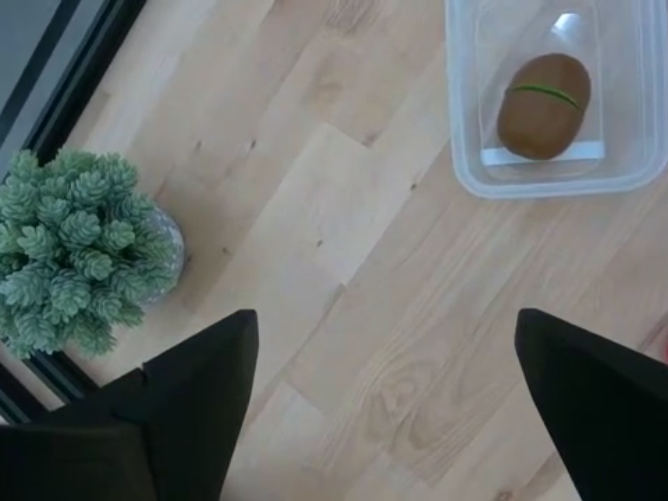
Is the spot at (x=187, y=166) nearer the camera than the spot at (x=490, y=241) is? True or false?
false
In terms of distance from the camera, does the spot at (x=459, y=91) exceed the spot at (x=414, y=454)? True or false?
false
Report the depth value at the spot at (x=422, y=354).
333 millimeters
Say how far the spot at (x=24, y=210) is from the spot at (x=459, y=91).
277 millimeters
